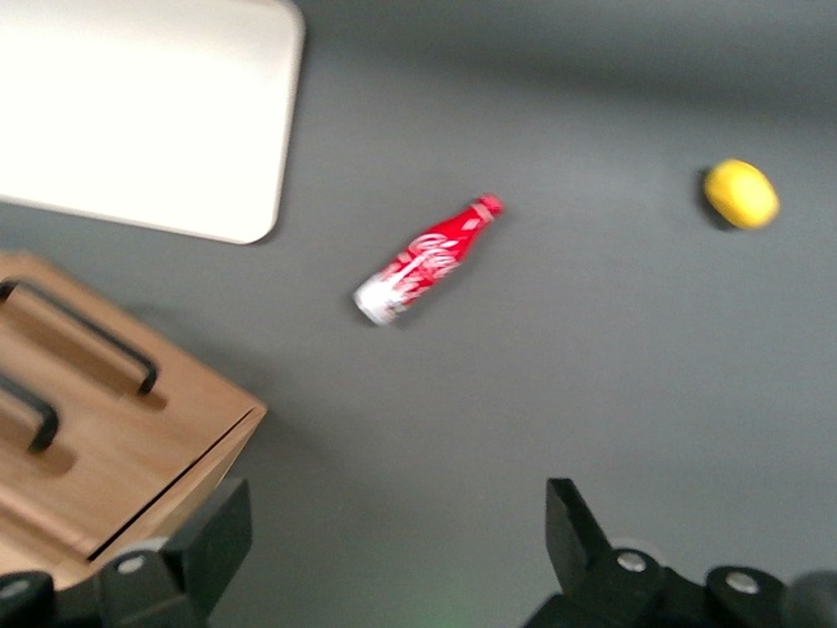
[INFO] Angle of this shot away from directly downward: 9°
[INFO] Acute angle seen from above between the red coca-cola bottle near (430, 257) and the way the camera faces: 48°
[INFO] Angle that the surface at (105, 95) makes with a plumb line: 89°
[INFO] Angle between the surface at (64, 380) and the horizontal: 86°
